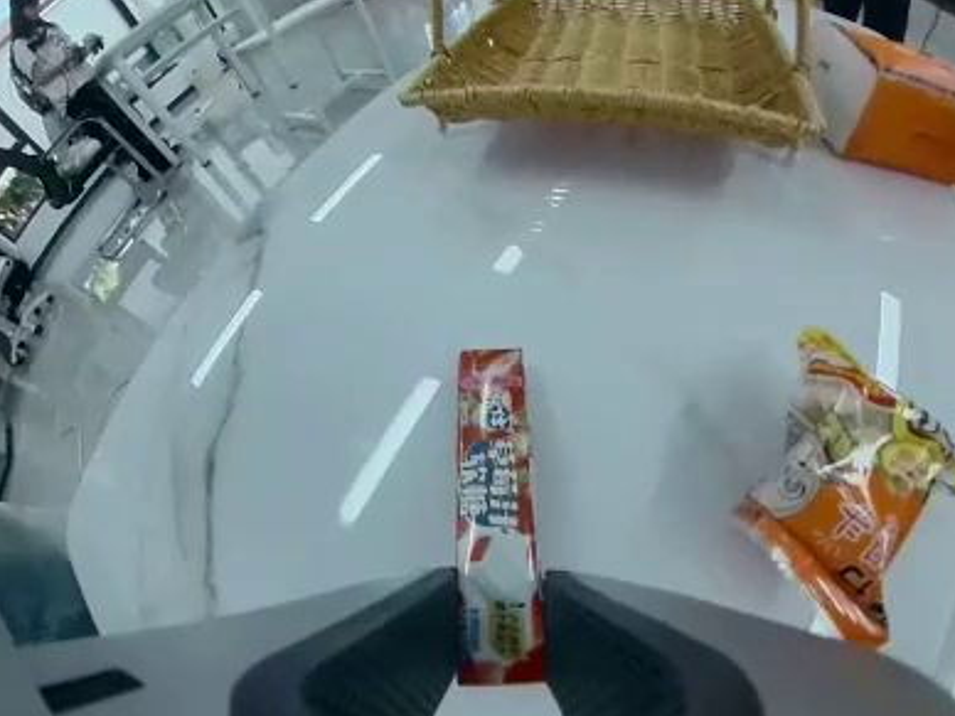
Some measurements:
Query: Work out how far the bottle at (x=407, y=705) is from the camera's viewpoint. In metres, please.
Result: The camera can't see the bottle from here.
Query: Point to any table, then give the depth in metres.
Result: (x=651, y=266), 0.167 meters
Query: Hey, how wide's the red snack bar? In metres, please.
Result: 0.024 meters
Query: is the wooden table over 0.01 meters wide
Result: The camera can't see the wooden table from here.
